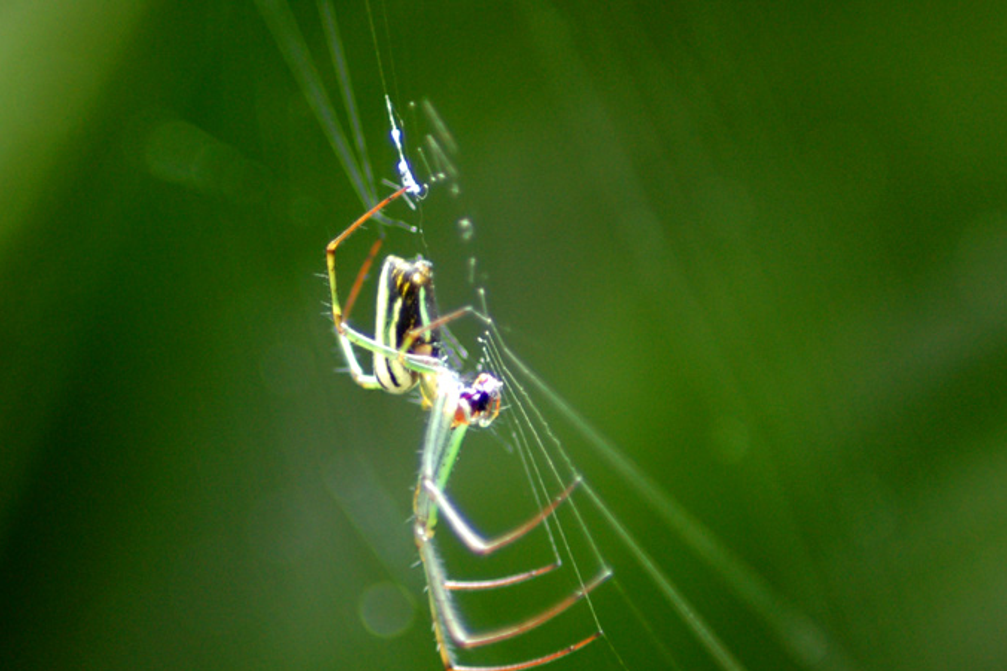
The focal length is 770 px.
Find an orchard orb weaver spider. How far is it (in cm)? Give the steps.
Location: (442, 444)
Edge pixels: (366, 216), (518, 667)
Size in the image = √((518 - 366)² + (667 - 216)²) = 476 px
Physical size ≈ 2.0 cm
Distance = focal length · physical size / size in the image = 770 · 2.0 / 476 = 3.2 cm
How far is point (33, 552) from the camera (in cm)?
4.3
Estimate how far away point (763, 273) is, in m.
0.035
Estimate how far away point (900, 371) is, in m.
0.034
